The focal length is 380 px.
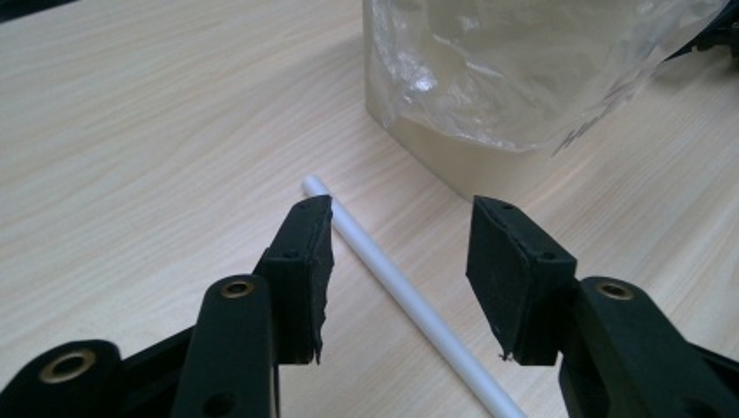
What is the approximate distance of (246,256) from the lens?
0.733ft

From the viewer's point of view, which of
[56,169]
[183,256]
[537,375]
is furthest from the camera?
[56,169]

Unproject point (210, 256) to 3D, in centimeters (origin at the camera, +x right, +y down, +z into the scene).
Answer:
(-9.4, 2.8, 22.3)

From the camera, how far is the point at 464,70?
0.168 metres

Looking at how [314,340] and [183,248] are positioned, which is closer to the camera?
[314,340]

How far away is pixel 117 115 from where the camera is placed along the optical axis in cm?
28.3

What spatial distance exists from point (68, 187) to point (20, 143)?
0.202ft

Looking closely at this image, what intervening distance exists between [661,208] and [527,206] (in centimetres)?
9.2

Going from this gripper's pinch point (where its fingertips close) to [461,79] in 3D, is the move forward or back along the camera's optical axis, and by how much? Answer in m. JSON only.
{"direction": "forward", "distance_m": 0.058}

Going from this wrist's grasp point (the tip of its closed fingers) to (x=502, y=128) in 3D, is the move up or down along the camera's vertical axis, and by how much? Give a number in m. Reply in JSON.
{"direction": "up", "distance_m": 0.046}

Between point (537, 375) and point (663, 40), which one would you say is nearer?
point (663, 40)

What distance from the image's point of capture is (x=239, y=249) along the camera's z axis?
226 mm

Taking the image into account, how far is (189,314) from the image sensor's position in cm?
20.4

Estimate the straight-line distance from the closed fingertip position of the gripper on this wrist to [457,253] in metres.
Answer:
0.125

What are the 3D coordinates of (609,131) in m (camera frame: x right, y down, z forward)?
(0.184, -0.060, 0.288)

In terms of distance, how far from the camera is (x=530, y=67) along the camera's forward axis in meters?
0.153

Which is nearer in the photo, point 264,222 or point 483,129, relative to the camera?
point 483,129

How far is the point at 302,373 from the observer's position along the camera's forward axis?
190mm

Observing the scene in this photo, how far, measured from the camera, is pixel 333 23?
35.4 centimetres

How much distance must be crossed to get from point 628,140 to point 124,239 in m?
0.356

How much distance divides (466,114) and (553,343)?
126 millimetres

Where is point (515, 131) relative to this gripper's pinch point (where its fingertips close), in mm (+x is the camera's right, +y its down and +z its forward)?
(58, -44, 63)

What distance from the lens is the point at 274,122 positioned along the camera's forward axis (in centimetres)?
28.3

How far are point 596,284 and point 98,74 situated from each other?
0.378 meters

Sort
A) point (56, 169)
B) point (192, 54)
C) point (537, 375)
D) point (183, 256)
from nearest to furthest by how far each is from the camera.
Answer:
point (537, 375), point (183, 256), point (56, 169), point (192, 54)

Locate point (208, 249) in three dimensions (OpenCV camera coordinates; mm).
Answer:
(-96, 24, 225)

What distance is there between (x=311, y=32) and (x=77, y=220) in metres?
0.241
